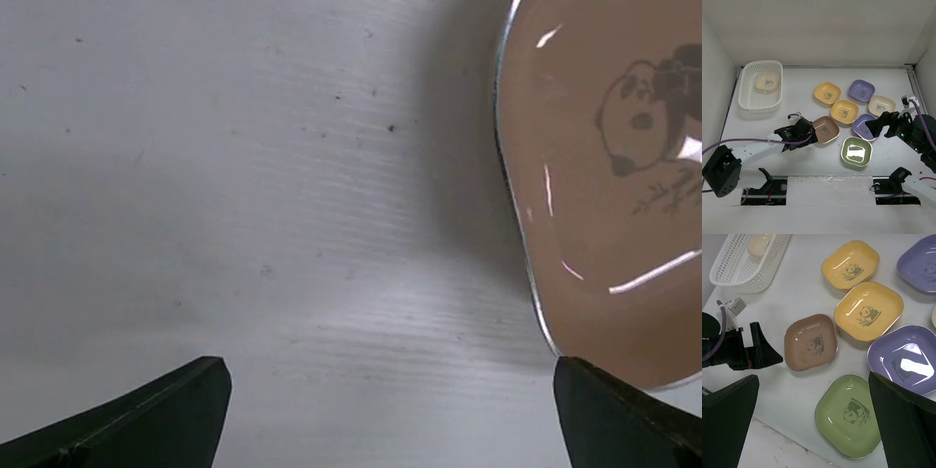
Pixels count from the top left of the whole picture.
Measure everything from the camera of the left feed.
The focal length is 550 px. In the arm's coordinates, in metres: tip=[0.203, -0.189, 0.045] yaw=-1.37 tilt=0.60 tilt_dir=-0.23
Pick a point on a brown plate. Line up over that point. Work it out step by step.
Brown plate: pixel (661, 173)
Going straight down, the gripper lands at: (365, 325)
Gap right in the image: about 0.103 m
Gap up in the image: about 0.044 m
Image right, in the arm's axes = (cos(yaw), sin(yaw)) = (cos(-1.37), sin(-1.37)) = (0.199, -0.980)
Image up, in the arm's axes = (-sin(yaw), cos(yaw)) = (0.980, 0.199)
Move = gap right * image right + gap up * image up = 0.103 * (0.199, -0.980) + 0.044 * (0.980, 0.199) = (0.064, -0.092) m
New position = tip + move = (0.203, -0.189) + (0.064, -0.092) = (0.267, -0.281) m
Distance to move = sqrt(0.064^2 + (-0.092)^2) = 0.112 m
Already lined up (within 0.02 m)? 0.112 >= 0.02, so no
